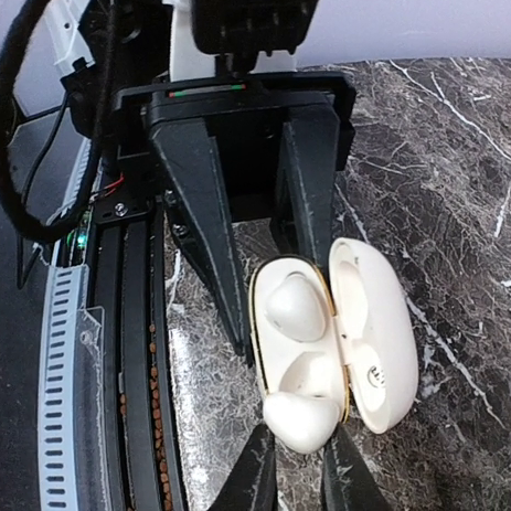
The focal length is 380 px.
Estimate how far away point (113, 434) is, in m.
0.245
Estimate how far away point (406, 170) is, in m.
0.399
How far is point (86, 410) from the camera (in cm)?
25.4
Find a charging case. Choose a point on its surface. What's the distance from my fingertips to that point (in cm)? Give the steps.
Where the fingertips would meet: at (298, 439), depth ≈ 9.4 cm
Charging case: at (363, 351), depth ≈ 9.6 cm
Ahead = object depth - fingertip depth = 9.6 - 9.4 = 0.2 cm
Right of the fingertips ≈ 1.7 cm
Down from the fingertips ≈ -2.5 cm
Total distance = sqrt(ahead^2 + right^2 + down^2) = sqrt(0.2^2 + 1.7^2 + (-2.5)^2) = 3.0 cm
